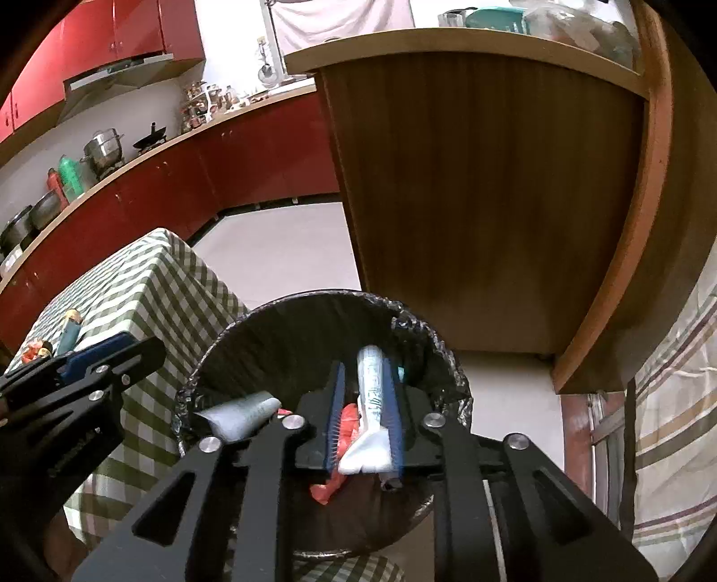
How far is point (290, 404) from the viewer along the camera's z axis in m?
0.270

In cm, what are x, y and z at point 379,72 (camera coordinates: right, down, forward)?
(2.4, -33.7, 29.9)

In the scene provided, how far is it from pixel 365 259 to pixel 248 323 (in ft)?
1.175

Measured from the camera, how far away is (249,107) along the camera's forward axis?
1272 mm

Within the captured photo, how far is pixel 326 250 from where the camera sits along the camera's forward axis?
1328 mm

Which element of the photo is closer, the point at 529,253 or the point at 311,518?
the point at 311,518

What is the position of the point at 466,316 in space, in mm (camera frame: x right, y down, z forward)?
(247, 35, 625)

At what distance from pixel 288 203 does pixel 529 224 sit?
173.2 cm

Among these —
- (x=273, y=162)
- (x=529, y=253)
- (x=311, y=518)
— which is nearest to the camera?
(x=311, y=518)

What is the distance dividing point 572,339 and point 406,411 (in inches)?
28.76

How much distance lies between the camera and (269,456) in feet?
0.204

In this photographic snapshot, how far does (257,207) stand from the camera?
1.890m

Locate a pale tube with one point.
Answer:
(242, 417)

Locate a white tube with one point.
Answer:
[372, 394]

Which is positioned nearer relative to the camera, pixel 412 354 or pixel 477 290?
pixel 412 354

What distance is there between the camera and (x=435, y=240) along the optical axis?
0.497m

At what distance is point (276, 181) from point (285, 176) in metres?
0.084

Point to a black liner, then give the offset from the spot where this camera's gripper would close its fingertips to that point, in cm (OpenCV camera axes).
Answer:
(314, 298), offset (-4.7, -4.0, 12.8)

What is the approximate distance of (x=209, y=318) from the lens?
1.179 ft

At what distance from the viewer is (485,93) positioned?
0.285m
